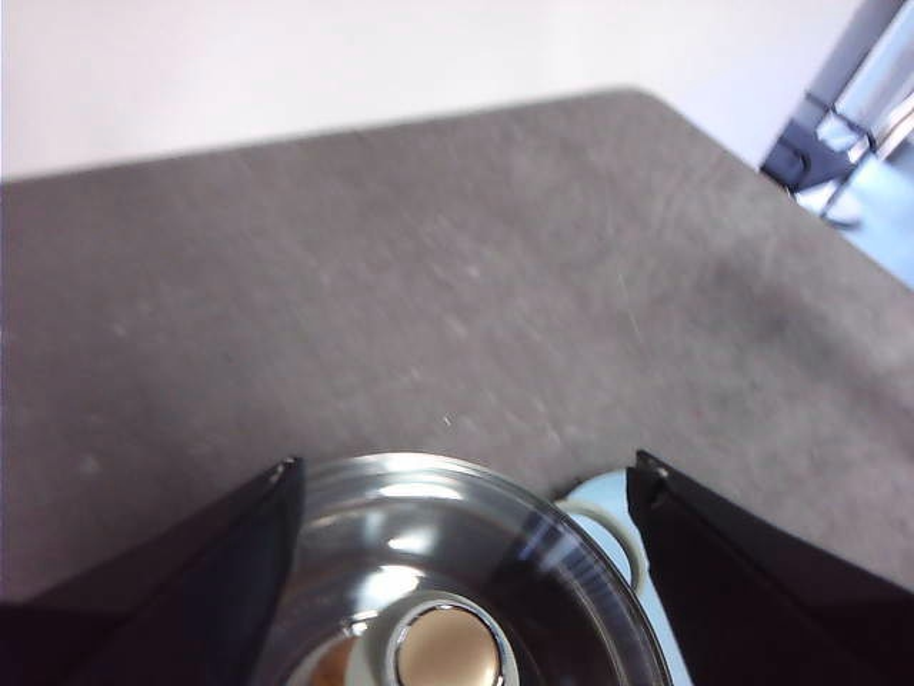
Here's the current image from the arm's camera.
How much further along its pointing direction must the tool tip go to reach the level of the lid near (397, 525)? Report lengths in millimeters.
About 190 millimeters, forward only.
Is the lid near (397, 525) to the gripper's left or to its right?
From what I can see, left.
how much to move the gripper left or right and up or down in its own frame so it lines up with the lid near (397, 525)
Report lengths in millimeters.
Move the gripper 39 millimeters left and 151 millimeters down.
